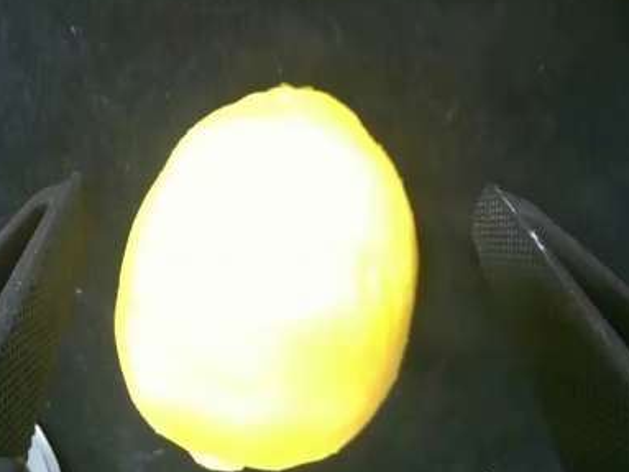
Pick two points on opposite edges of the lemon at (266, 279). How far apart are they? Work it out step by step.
True span ≈ 6.1 cm
Edge pixels: (124, 257), (413, 302)
Apparent span = √((413 − 124)² + (302 − 257)²) = 292 px
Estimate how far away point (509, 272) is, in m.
0.113
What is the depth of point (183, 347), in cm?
10.7
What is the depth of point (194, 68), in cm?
13.7
